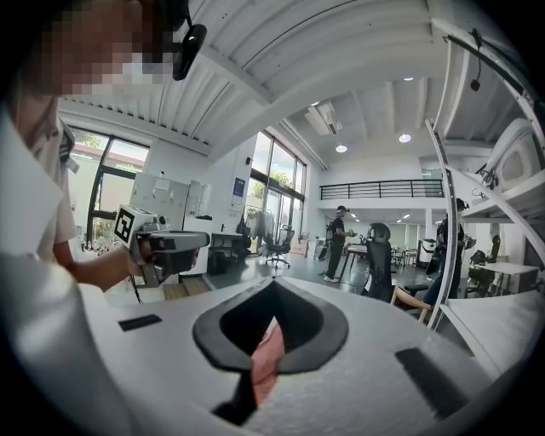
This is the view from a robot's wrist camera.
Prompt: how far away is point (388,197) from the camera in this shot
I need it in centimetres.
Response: Maybe 482 centimetres.

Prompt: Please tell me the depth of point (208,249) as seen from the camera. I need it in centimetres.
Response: 232 centimetres or so.

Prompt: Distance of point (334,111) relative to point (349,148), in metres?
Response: The distance is about 3.04 metres.

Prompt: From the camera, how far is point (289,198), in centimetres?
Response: Point (289,198) sits about 567 centimetres away.

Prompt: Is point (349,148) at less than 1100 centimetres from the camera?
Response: yes

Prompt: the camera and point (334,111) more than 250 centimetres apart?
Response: yes

